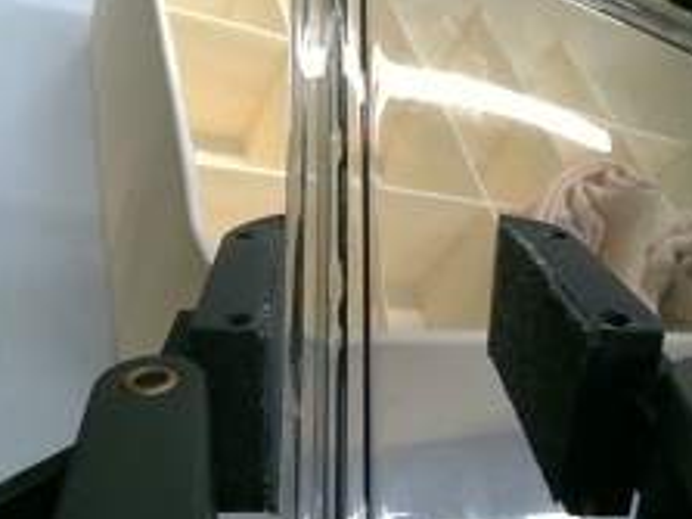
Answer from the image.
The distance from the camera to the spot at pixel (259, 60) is 8.9in.
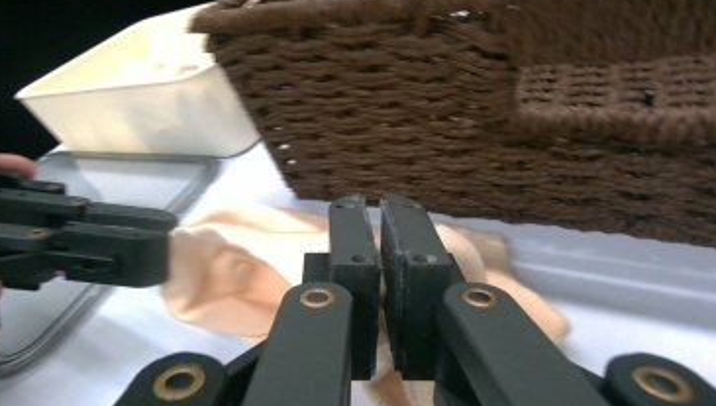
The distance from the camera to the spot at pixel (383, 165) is 8.9in.
